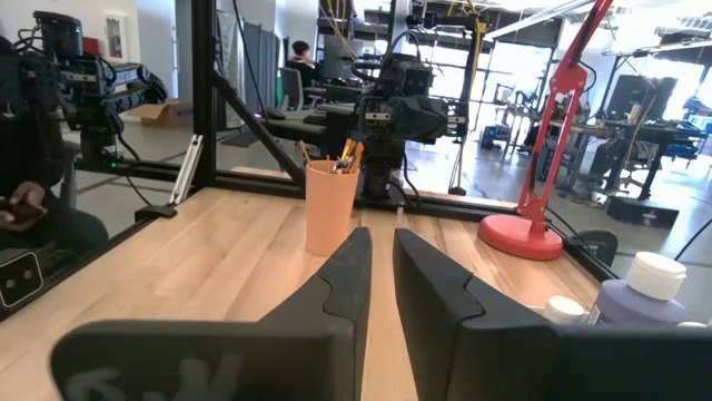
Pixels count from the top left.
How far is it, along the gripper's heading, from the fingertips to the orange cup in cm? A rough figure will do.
37 cm more.

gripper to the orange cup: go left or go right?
Left.

